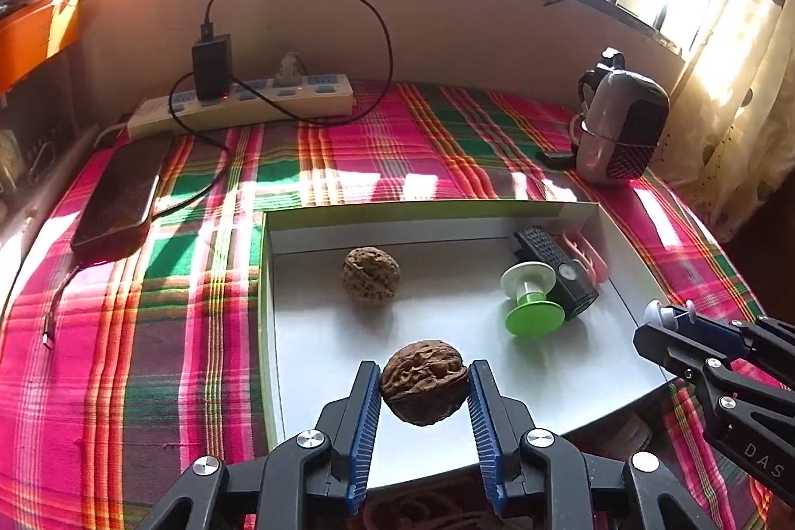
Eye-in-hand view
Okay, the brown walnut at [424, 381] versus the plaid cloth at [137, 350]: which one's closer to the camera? The brown walnut.
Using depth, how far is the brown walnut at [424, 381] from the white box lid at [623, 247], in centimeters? 19.9 cm.
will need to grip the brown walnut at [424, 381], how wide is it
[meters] 0.029 m.
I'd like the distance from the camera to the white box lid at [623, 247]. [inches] 9.0 in.
